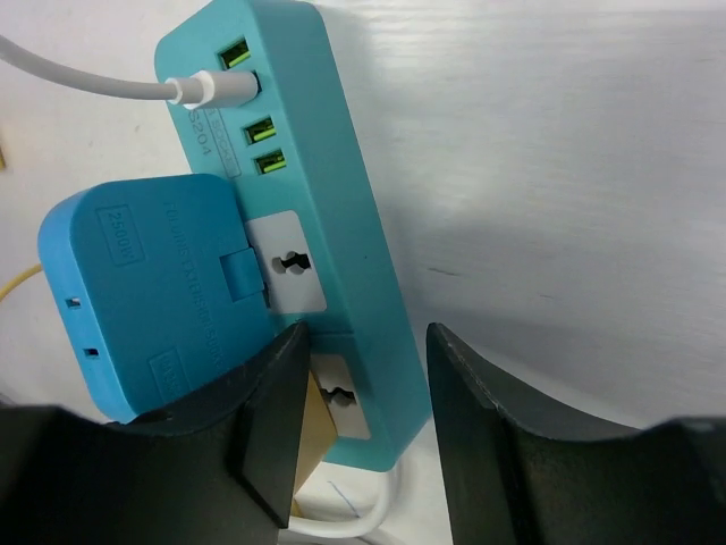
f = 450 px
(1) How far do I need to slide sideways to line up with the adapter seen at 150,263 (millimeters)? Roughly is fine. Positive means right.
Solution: -55
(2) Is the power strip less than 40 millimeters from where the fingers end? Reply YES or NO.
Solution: NO.
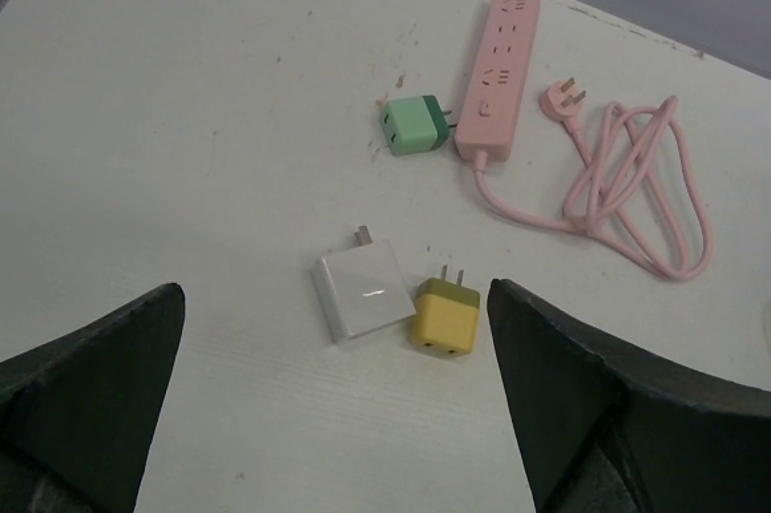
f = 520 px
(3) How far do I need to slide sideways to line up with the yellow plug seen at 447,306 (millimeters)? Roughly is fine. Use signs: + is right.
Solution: 64
